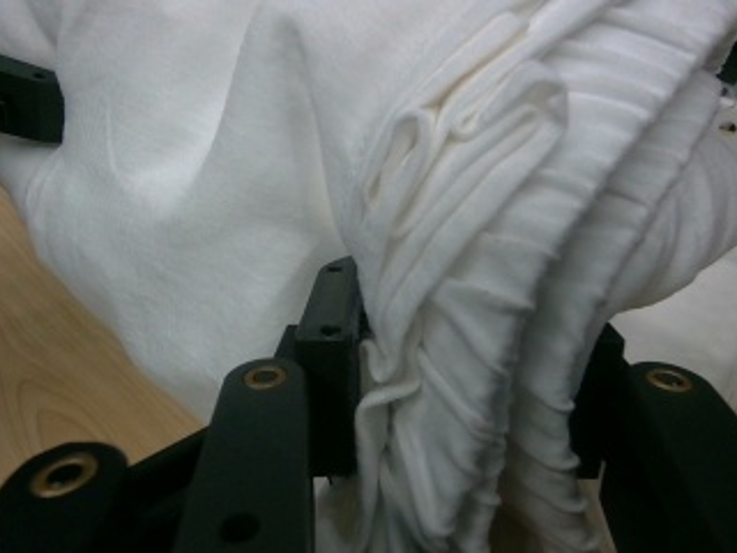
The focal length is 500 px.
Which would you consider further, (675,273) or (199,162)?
(199,162)

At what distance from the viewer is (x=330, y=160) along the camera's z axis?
0.087m

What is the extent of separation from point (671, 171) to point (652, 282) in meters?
0.016

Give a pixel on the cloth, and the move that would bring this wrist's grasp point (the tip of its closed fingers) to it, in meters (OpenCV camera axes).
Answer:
(452, 217), offset (-0.002, -0.014, -0.048)

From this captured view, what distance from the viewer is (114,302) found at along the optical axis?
124 mm

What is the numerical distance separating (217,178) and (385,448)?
0.062 meters

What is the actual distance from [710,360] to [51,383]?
368mm

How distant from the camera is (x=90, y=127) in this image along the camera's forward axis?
139mm

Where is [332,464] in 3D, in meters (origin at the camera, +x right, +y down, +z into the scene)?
(-0.006, 0.029, 0.079)

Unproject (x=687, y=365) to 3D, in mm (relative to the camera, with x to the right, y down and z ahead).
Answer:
(169, 47, 258)

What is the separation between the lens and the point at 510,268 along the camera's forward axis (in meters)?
0.061

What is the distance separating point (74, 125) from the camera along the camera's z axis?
5.82 inches

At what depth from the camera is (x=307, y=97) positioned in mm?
92

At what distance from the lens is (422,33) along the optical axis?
0.076 meters

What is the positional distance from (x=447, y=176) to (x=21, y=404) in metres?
0.314

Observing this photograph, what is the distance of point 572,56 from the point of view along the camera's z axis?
62 millimetres

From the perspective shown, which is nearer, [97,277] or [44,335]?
[97,277]

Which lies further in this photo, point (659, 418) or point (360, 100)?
point (360, 100)
